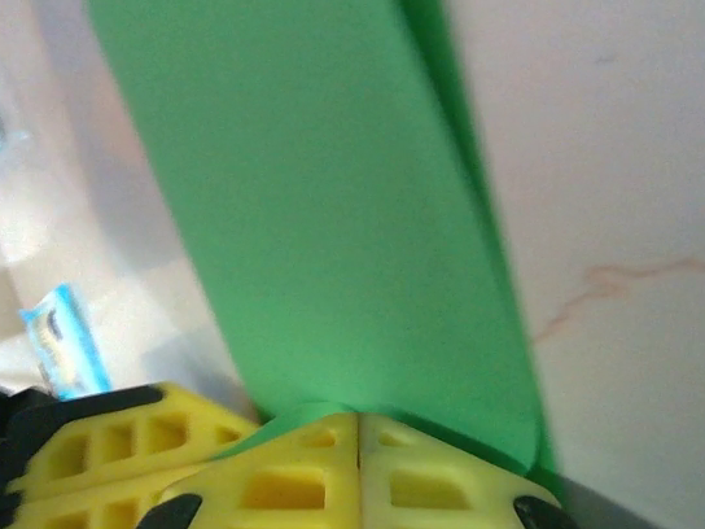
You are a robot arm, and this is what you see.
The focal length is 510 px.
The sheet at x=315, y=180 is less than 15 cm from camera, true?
Yes
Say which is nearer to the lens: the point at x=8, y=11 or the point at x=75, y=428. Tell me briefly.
The closer one is the point at x=75, y=428.
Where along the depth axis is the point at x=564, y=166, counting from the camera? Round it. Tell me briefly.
Around 6 cm.
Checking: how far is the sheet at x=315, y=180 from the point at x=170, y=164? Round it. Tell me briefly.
About 7 cm apart.
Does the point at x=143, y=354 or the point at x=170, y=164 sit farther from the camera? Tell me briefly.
The point at x=143, y=354 is farther.
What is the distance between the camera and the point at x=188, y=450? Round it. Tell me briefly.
The camera is 13 cm from the point at x=188, y=450.
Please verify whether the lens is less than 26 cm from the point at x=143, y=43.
Yes
